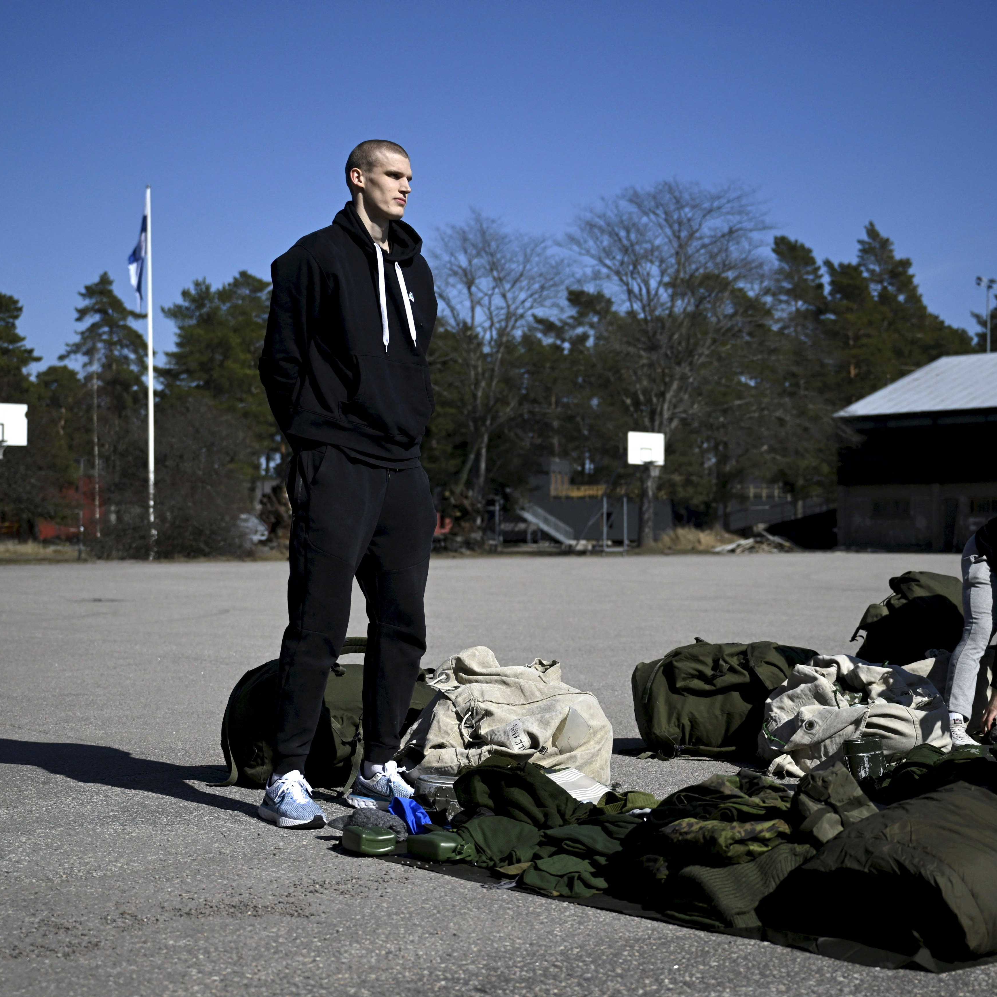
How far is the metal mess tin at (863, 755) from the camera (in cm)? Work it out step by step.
Edge pixels: (863, 736), (863, 780)
True size ≈ 18.4 cm
Size in pixels = 780 − 736 = 44 px
Focal length ≈ 1240 px
Depth = focal length × true size ÷ size in pixels = 1240 × 18.4 ÷ 44 = 518.5 cm
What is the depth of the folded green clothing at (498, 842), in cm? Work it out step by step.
Edge pixels: (457, 832), (539, 832)
True size ≈ 26.6 cm
Size in pixels = 539 − 457 = 82 px
Depth = focal length × true size ÷ size in pixels = 1240 × 26.6 ÷ 82 = 402.2 cm
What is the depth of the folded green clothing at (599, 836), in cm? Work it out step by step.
Edge pixels: (548, 844), (640, 820)
True size ≈ 30.5 cm
Size in pixels = √((640 − 548)² + (844 − 820)²) = 95 px
Depth = focal length × true size ÷ size in pixels = 1240 × 30.5 ÷ 95 = 398.1 cm
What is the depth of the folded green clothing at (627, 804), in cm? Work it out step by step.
Edge pixels: (595, 804), (659, 804)
True size ≈ 22.7 cm
Size in pixels = 659 − 595 = 64 px
Depth = focal length × true size ÷ size in pixels = 1240 × 22.7 ÷ 64 = 439.8 cm
